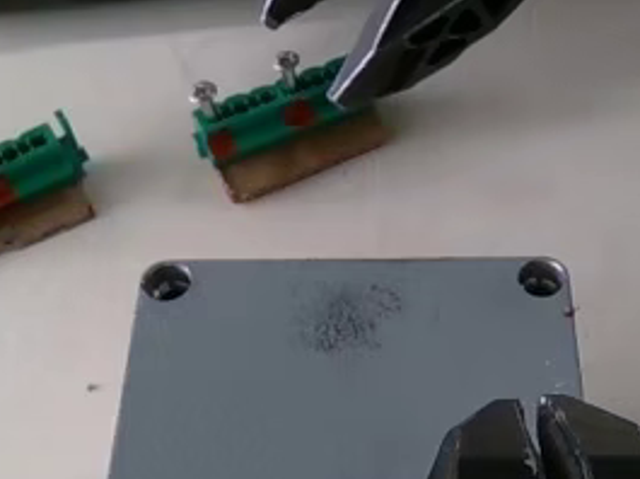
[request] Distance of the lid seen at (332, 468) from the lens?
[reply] Approximately 13.6cm
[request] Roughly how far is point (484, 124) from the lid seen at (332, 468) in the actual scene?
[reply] Approximately 14.0cm
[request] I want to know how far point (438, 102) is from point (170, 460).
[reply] Approximately 14.8cm
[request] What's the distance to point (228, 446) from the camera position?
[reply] Approximately 14.0cm
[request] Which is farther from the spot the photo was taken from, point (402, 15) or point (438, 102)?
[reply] Point (438, 102)
